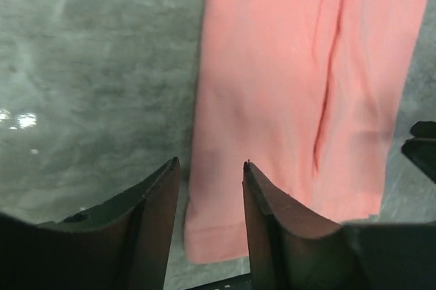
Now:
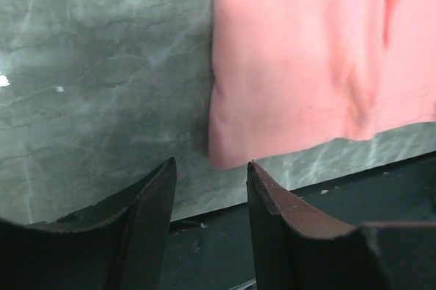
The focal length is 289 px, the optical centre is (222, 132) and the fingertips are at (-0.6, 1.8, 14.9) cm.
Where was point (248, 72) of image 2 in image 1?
[216, 197]
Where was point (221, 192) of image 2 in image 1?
[188, 276]
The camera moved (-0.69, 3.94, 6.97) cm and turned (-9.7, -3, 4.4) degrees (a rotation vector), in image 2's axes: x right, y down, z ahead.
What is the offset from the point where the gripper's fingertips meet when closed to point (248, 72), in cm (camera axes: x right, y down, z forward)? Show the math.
Match in image 1: (216, 197)
Lens distortion: small
Corrected for the turn = (216, 197) rotated by (9.7, 3, -4.4) degrees = (234, 147)
Shift in y = 147 - 72 = 75 px
Pixels from centre = 147 - 132 = 15 px
Depth = (focal length × move down - pixels from centre × move ahead) / shift = (289 × 3.94 - 15 × 6.97) / 75 = (1138.66 - 104.55) / 75 = 1034.11 / 75 = 13.8 cm
Right of the camera = (x - centre x) × depth / focal length = (248 - 222) × 13.8 / 289 = 1.2 cm
Down from the camera = (y - centre y) × depth / focal length = (72 - 132) × 13.8 / 289 = -2.9 cm
Offset = (right, down, depth) - fingertips = (1.2, -2.9, 13.8) - (-0.6, 1.8, 14.9) = (1.8, -4.7, -1.1) cm
Would closing now pinch that exact spot? no
